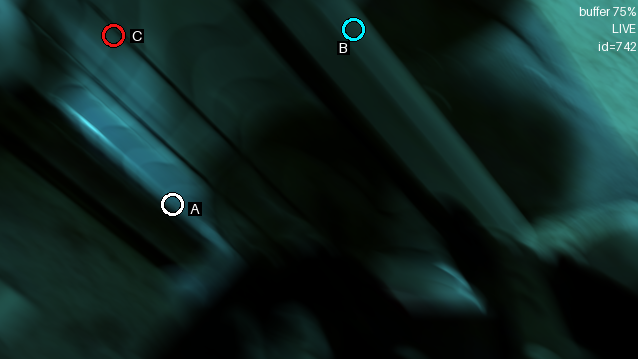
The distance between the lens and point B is 17.7 centimeters.
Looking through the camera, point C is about 21.2 centimeters away.
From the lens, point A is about 30.1 centimeters away.
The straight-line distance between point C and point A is 13.7 centimeters.
